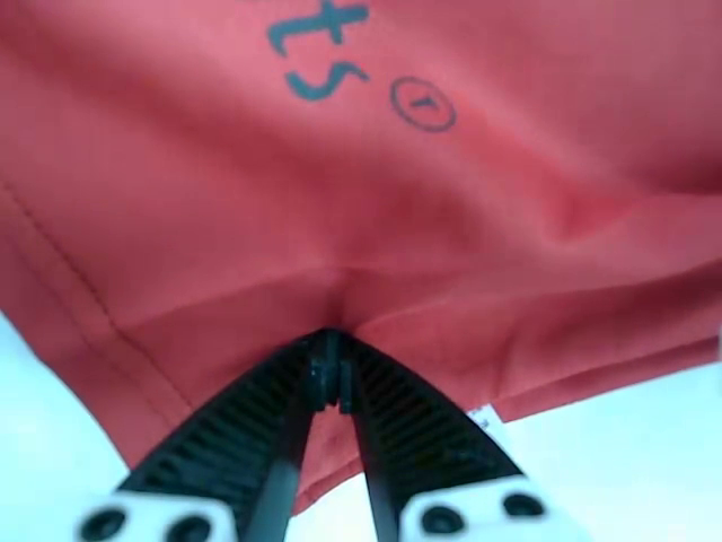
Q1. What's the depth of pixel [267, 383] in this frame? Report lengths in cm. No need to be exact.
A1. 11 centimetres

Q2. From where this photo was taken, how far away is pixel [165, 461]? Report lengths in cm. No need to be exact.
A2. 9 centimetres

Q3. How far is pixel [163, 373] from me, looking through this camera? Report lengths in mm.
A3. 129 millimetres

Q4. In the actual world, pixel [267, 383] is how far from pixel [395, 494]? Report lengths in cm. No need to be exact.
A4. 4 centimetres

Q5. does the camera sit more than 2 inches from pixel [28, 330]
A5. yep

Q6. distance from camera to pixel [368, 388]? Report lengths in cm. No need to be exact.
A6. 11 centimetres

